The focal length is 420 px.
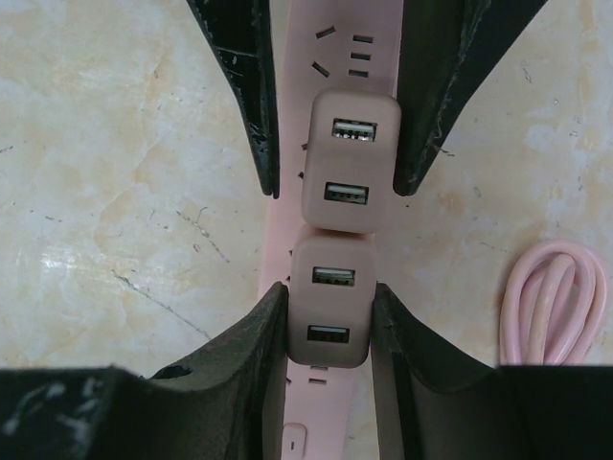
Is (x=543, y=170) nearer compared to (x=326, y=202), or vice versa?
(x=326, y=202)

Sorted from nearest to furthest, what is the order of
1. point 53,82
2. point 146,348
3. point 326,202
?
point 326,202 → point 53,82 → point 146,348

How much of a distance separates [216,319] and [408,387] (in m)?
0.158

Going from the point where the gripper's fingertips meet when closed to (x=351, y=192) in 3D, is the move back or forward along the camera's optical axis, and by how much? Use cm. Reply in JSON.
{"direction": "back", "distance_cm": 3.0}

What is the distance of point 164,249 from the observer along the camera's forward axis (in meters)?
0.194

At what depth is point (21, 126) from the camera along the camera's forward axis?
0.182m

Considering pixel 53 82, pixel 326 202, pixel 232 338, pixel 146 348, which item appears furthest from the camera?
pixel 146 348

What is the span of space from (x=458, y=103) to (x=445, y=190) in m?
0.103

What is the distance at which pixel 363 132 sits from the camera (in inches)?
4.55

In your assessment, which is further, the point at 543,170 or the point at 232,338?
the point at 543,170

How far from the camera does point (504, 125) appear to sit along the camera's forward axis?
19.5 centimetres

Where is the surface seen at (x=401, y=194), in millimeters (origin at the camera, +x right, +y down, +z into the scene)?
(31, -12, 131)

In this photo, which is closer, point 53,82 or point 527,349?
point 53,82

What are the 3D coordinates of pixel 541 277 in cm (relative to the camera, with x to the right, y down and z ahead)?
(12.2, 2.5, 20.4)

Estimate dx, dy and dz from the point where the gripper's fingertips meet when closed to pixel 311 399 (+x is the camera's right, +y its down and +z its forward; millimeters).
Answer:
(-8, 49, 23)

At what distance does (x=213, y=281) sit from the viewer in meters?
0.198

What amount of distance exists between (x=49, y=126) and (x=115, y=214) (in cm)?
4.4

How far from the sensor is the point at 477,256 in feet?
0.673

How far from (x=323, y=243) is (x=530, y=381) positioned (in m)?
0.091

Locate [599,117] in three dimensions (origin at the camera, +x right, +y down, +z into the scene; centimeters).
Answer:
(15.0, -5.8, 19.7)

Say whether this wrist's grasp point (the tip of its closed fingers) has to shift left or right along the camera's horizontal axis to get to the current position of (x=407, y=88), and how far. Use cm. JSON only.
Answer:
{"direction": "right", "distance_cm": 1.9}

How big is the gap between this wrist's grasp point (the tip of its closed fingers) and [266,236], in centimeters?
5.5

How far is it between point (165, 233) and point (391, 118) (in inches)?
4.79

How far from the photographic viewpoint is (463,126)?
0.194m

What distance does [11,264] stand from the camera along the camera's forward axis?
0.191m

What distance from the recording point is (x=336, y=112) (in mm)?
115
